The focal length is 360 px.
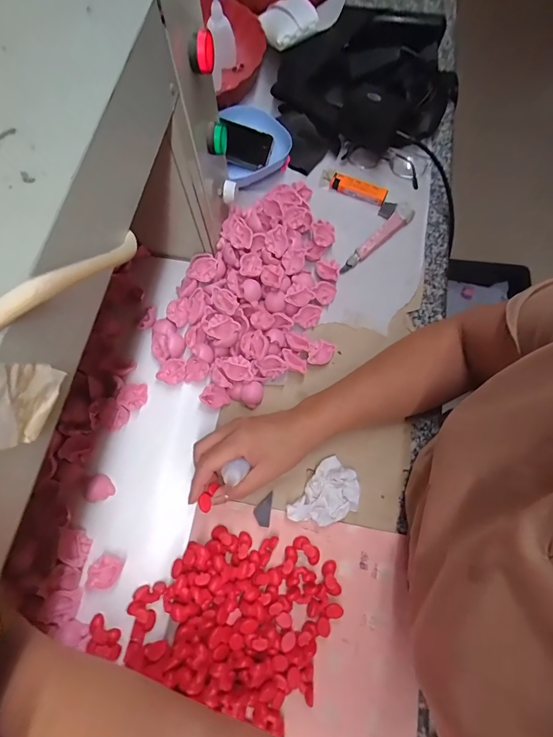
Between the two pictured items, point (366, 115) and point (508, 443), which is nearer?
point (508, 443)

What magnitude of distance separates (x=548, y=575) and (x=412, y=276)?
36.8 cm

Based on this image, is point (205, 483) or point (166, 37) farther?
point (205, 483)

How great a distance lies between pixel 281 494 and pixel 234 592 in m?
0.10

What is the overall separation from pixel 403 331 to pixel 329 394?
0.14m

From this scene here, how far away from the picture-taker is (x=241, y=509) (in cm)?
39.3

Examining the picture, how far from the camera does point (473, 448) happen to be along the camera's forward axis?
282mm

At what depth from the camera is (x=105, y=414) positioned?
0.40 metres

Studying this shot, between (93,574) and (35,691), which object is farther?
(93,574)

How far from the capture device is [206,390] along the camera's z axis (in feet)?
1.34

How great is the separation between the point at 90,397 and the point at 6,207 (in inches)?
9.94

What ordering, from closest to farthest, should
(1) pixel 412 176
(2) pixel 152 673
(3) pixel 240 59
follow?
(2) pixel 152 673 < (1) pixel 412 176 < (3) pixel 240 59

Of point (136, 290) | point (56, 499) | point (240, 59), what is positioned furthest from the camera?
point (240, 59)

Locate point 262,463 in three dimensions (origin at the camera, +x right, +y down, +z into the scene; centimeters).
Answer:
(-1.4, 9.3, 34.9)

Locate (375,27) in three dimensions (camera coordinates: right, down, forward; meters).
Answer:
(0.154, -0.531, 0.557)

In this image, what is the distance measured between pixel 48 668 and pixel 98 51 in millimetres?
400

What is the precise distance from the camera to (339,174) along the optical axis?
0.51 meters

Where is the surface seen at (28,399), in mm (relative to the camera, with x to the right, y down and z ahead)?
(-123, 15, 178)

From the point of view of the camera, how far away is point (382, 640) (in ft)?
1.17

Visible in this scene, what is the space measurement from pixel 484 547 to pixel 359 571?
0.16 meters

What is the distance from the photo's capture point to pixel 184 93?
289mm

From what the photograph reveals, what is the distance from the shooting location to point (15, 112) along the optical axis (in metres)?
0.20

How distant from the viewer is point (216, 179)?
42.9cm
